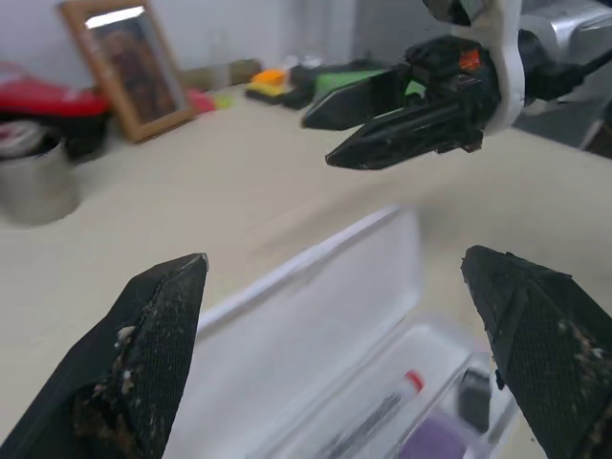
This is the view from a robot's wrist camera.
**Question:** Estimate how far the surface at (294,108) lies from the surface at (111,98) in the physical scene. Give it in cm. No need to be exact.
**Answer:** Approx. 29 centimeters.

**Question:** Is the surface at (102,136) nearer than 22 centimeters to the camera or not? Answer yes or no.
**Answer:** No.

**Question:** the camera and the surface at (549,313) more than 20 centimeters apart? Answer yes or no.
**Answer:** No.

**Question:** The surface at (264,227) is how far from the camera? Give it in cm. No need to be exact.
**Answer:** Approx. 38 centimeters.

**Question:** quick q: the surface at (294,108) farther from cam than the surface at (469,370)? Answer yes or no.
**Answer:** Yes.

